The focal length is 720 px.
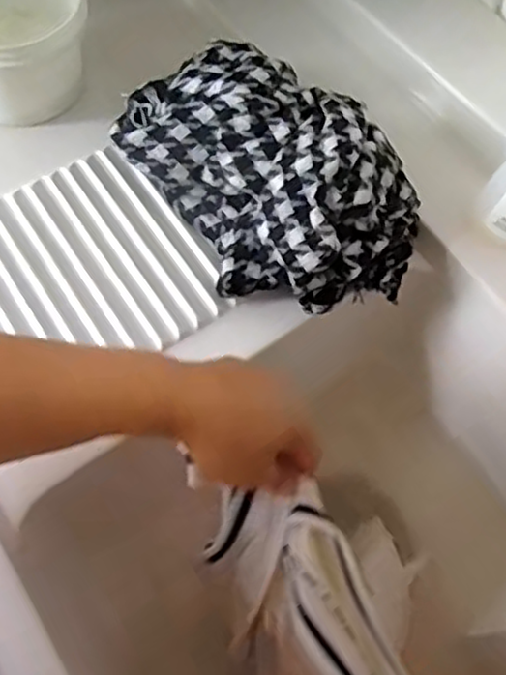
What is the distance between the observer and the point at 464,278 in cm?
55.3

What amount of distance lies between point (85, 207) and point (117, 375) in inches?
10.69

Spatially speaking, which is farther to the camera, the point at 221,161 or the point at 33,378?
the point at 221,161

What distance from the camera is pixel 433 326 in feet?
1.95

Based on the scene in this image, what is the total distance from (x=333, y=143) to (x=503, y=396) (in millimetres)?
244

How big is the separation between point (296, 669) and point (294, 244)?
0.964 ft

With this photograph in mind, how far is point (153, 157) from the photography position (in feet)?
1.74

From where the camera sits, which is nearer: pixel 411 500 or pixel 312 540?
pixel 312 540

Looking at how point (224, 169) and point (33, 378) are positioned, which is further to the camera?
point (224, 169)

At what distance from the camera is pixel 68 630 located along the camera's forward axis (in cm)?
52.5

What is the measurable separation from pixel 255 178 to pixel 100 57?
220mm

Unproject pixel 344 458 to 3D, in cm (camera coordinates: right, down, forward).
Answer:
(8.4, 10.8, 70.2)

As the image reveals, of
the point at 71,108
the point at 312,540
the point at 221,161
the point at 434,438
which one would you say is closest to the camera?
the point at 312,540

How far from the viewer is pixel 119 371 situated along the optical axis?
1.224 feet

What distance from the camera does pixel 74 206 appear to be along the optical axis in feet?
1.95

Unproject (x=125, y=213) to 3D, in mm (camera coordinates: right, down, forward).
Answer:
(-114, -112, 620)

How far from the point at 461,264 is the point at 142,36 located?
35.8 centimetres

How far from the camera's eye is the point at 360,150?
495 mm

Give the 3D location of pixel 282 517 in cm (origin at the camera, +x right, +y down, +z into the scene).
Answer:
(1.7, 10.9, 47.1)

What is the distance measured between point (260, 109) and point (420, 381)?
0.28 metres

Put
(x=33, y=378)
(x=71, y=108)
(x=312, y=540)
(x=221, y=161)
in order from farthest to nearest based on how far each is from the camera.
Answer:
(x=71, y=108)
(x=221, y=161)
(x=312, y=540)
(x=33, y=378)

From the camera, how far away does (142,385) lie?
38.0cm

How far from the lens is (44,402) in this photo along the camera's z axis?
366 mm
